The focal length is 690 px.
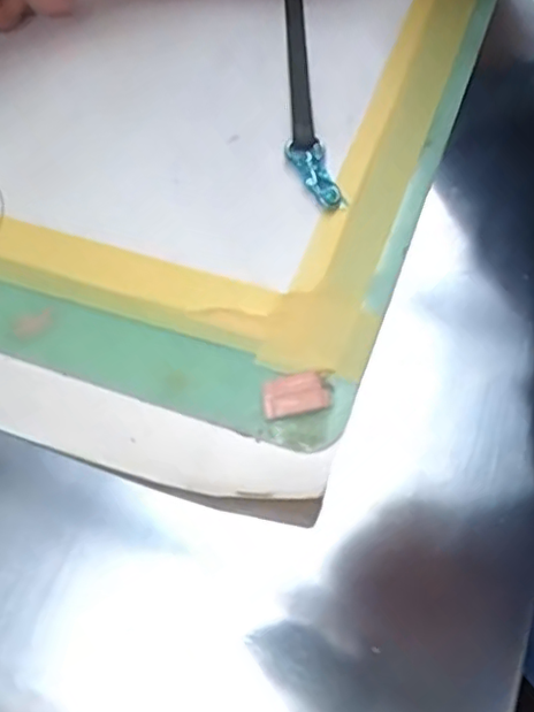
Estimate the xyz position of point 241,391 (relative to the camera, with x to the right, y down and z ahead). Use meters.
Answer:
(-0.013, 0.018, 0.345)

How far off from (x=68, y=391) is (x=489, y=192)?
25.8 cm

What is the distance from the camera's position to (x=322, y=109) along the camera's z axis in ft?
1.364

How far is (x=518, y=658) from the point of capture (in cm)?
28.6

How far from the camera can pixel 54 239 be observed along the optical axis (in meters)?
0.400

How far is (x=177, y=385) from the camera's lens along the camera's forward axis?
35.3 cm

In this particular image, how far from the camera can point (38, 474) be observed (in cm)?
33.1

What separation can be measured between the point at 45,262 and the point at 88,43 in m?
0.168

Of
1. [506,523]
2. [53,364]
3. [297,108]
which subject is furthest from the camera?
[297,108]

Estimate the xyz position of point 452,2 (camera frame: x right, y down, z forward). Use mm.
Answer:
(120, -228, 457)

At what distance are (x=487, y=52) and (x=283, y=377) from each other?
10.34 inches

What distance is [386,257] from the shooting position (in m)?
0.375

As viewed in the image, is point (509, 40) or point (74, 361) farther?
point (509, 40)

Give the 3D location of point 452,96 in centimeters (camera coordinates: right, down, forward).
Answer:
(11.4, -15.9, 42.9)

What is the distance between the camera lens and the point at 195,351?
362 mm

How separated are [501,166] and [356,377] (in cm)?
16.4

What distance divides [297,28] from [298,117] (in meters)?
0.073

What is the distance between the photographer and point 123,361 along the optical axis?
0.360 meters

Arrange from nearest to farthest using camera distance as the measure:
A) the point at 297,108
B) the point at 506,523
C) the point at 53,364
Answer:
the point at 506,523, the point at 53,364, the point at 297,108

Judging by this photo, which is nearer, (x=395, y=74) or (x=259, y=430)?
(x=259, y=430)

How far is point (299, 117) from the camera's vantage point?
0.416 m

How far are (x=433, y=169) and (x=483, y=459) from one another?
17.4cm
